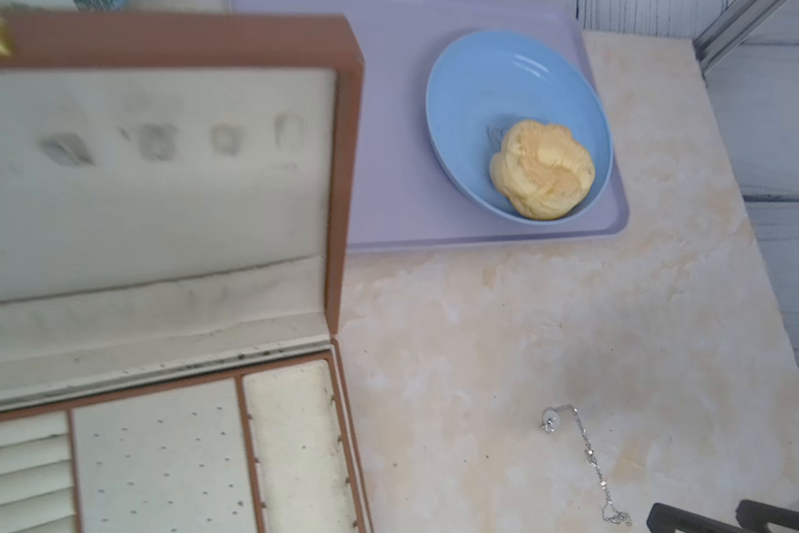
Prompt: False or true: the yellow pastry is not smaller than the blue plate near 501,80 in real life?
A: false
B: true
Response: A: false

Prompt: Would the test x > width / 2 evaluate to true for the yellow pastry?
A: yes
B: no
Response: A: yes

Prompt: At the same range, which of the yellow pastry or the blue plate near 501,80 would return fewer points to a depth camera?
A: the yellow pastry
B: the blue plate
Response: A: the yellow pastry

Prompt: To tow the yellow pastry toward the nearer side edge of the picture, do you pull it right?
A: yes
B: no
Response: A: yes

